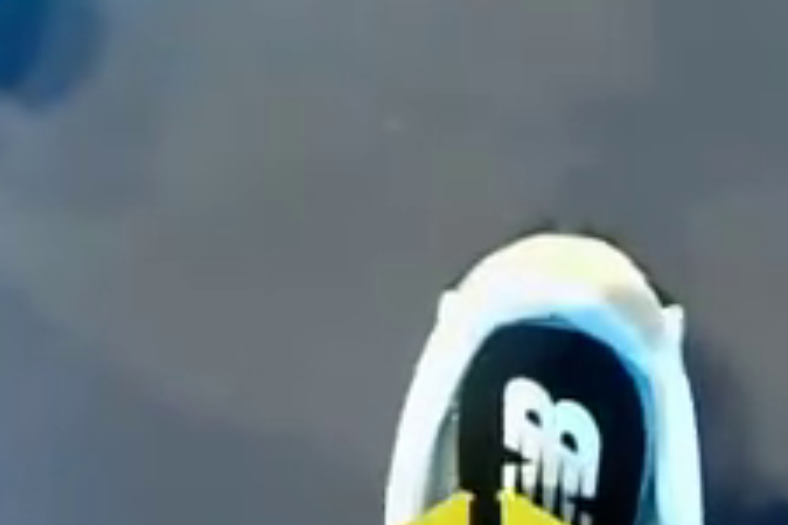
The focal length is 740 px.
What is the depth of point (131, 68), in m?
0.34
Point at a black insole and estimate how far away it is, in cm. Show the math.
Position in the image: (551, 425)
Endpoints: (464, 386), (646, 461)
Apparent span = √((646 - 464)² + (461 - 386)²) = 197 px
Physical span ≈ 5.4 cm
Depth = focal length × physical span / apparent span = 740 × 5.4 / 197 = 20.3 cm
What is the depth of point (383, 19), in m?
0.33
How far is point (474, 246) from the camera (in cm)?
30.2
